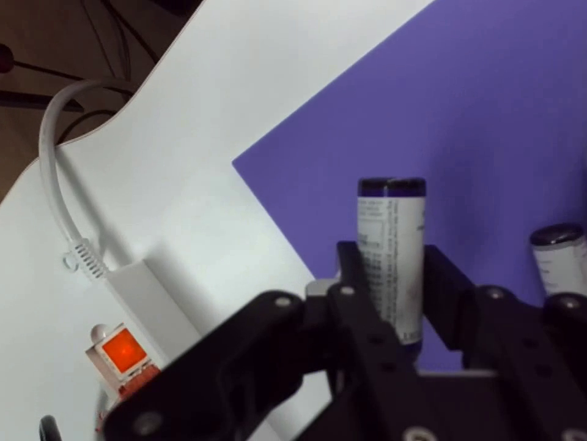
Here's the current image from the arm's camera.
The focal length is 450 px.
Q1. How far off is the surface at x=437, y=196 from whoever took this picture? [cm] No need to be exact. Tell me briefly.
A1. Depth: 24 centimetres.

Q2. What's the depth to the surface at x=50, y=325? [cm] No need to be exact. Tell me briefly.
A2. It's 31 centimetres away.

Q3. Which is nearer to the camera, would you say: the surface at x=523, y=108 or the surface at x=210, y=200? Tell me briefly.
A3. The closer one is the surface at x=523, y=108.

